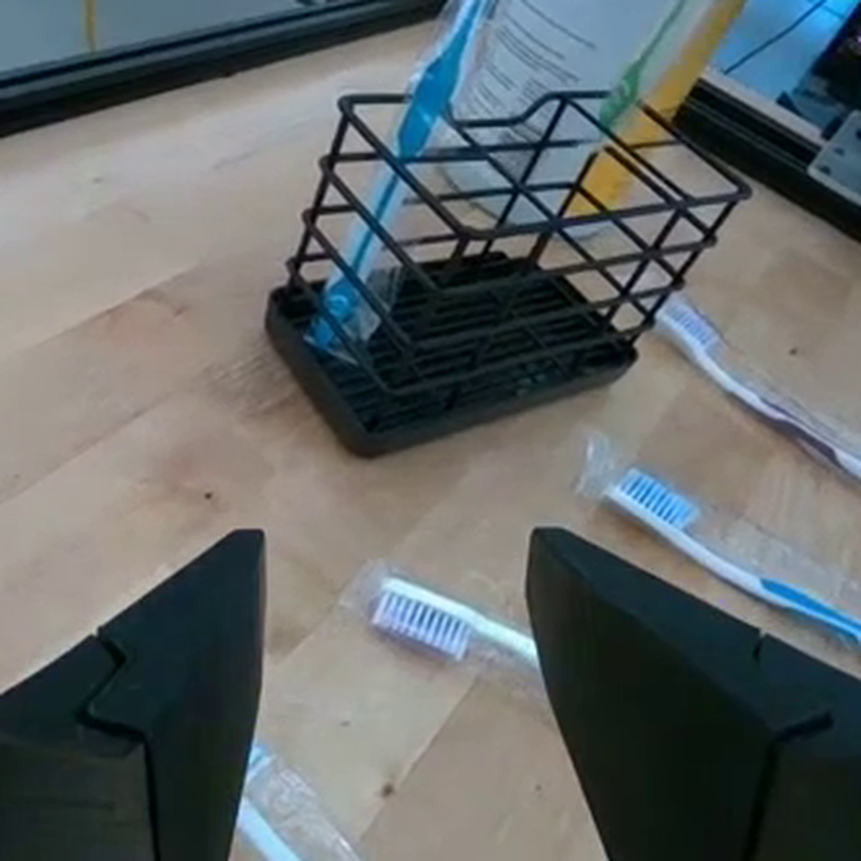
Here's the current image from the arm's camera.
Operator: The toothbrush at (680, 333) sideways from the fingers: how far?
Robot: Right by 167 millimetres
Operator: What's the remaining forward stroke to the toothbrush at (680, 333)?
Robot: Approximately 302 millimetres
